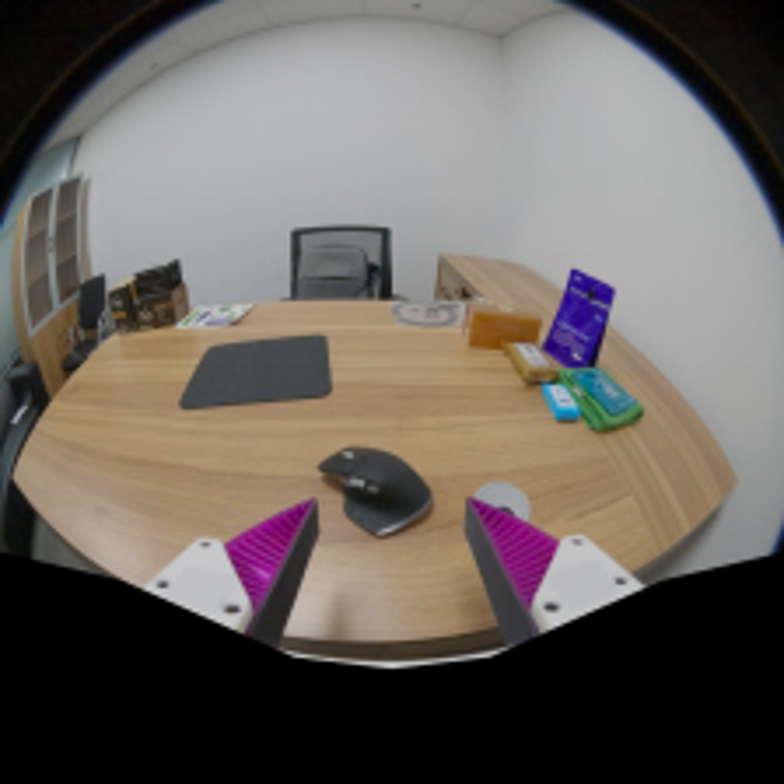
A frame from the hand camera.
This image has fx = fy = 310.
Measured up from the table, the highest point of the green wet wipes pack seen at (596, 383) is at 4 cm.
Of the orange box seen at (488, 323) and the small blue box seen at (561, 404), the orange box is taller.
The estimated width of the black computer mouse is 8 cm.
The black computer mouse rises 4 cm from the table.
